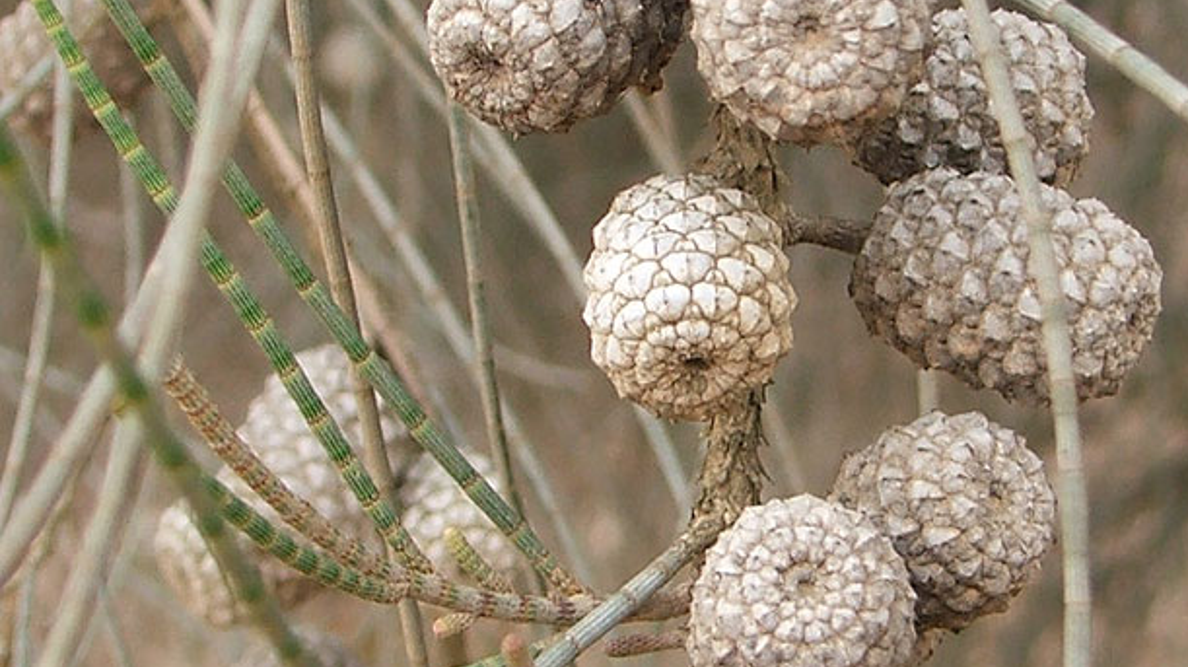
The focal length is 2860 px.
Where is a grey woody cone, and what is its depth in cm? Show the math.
Pixel: (990, 286)
Endpoints: (858, 255), (1153, 317)
Apparent size = √((1153 − 858)² + (317 − 255)²) = 301 px
Physical size ≈ 2.2 cm
Depth = focal length × physical size / apparent size = 2860 × 2.2 / 301 = 20.9 cm
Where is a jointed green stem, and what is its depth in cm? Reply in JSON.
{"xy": [216, 271], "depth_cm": 19.5}
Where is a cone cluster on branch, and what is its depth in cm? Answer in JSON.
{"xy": [720, 244], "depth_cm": 19.7}
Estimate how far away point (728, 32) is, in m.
0.192
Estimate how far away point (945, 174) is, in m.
0.207
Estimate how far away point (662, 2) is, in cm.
21.0
